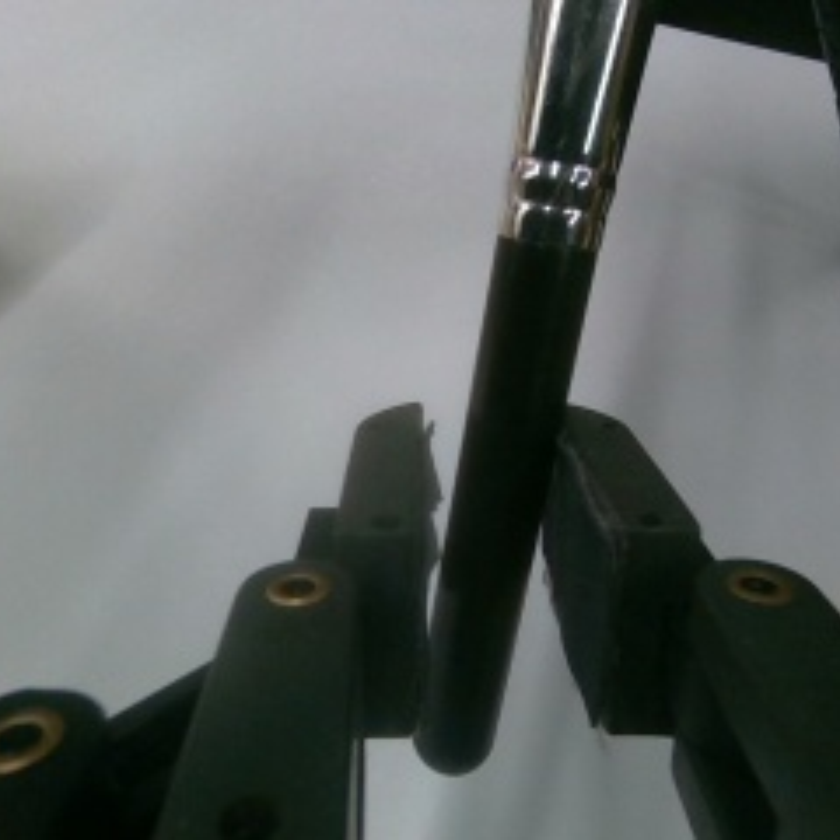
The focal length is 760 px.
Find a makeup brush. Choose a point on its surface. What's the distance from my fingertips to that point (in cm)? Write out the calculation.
Where the fingertips would meet: at (478, 472), depth ≈ 11.4 cm
Makeup brush: at (509, 474), depth ≈ 9.4 cm
Forward = object depth − fingertip depth = 9.4 − 11.4 = -2.0 cm
Right of the fingertips ≈ 0.2 cm
Down from the fingertips ≈ -0.1 cm
Total distance = √(forward² + right² + down²) = √((-2.0)² + 0.2² + (-0.1)²) = 2.0 cm
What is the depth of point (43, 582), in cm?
17.6
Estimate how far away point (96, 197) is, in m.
0.28
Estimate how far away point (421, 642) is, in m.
0.08
